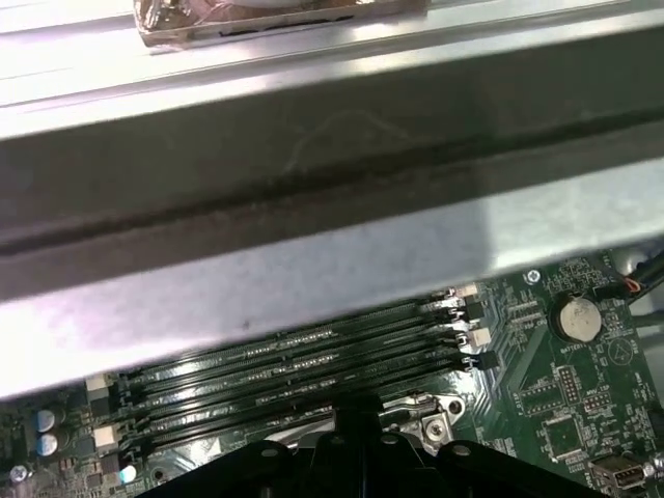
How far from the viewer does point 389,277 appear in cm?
3.3

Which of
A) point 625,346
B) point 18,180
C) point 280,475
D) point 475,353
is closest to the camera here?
point 18,180

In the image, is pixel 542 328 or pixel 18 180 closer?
pixel 18 180

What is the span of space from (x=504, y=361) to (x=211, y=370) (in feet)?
0.429

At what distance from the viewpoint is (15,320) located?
3.0 cm

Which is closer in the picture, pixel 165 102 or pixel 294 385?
pixel 165 102

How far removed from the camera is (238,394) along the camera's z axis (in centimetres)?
17.3

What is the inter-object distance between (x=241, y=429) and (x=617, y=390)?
173mm

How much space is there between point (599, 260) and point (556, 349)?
0.161 feet

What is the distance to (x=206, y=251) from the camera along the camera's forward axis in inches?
1.25

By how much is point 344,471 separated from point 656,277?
0.201 meters

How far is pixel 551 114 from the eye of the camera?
3.5 centimetres

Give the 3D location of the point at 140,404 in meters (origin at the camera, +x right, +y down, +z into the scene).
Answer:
(-0.077, 0.061, 0.164)

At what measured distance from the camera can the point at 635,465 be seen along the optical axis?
173 millimetres

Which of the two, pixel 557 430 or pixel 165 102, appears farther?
pixel 557 430

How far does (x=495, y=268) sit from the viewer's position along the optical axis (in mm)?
34

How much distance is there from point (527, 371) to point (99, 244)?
19.7cm

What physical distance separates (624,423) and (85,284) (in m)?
0.232

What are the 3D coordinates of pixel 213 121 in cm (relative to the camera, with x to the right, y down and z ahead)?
(-0.9, -1.0, 3.1)

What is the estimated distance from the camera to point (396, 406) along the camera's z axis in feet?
0.579

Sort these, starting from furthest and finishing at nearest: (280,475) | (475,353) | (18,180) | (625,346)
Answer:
(625,346), (475,353), (280,475), (18,180)

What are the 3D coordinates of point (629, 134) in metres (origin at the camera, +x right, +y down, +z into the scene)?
(0.027, -0.011, 0.037)

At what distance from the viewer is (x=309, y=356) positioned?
17.7 cm
